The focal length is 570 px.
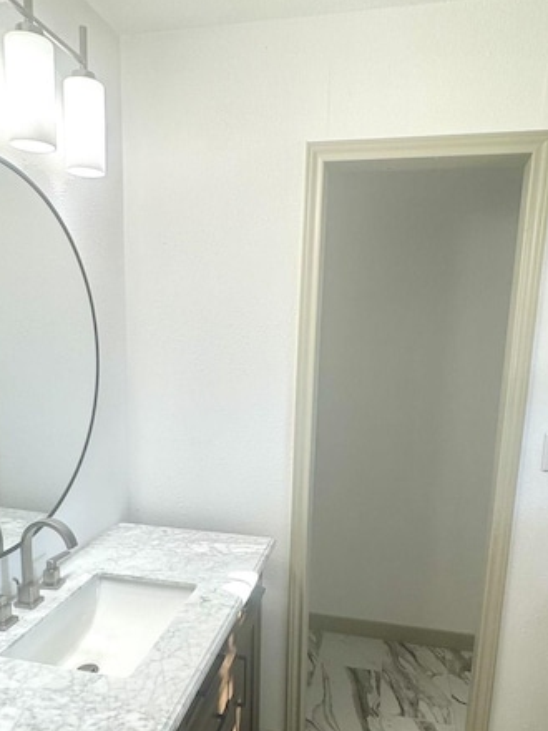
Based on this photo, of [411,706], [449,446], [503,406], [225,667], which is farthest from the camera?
[449,446]

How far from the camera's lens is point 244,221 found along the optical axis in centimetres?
192

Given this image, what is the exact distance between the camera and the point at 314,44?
186 centimetres

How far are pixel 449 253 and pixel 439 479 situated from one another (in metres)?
1.07

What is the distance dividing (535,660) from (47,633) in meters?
1.54

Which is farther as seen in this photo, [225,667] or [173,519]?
[173,519]

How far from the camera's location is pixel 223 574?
156cm

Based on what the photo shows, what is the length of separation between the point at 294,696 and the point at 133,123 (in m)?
2.09

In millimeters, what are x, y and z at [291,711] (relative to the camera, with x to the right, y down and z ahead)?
(64, 1297, 1970)

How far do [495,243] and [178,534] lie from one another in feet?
6.22

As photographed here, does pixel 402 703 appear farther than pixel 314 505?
No

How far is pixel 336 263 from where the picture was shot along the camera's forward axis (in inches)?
112

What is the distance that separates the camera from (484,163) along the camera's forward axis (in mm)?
1860

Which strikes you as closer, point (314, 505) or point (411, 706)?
point (411, 706)

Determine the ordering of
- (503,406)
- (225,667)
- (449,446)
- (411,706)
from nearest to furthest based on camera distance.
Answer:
(225,667) < (503,406) < (411,706) < (449,446)

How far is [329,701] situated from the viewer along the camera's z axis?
231 cm

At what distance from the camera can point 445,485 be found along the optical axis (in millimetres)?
2777

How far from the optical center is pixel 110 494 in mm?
1904

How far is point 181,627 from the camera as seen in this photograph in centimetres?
125

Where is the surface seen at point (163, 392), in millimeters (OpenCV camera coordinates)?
(-397, 112, 2008)

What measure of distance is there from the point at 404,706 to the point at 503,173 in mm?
2365

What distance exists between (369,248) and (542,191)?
111 centimetres

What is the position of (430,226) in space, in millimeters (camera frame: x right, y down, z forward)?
(714, -610, 2732)
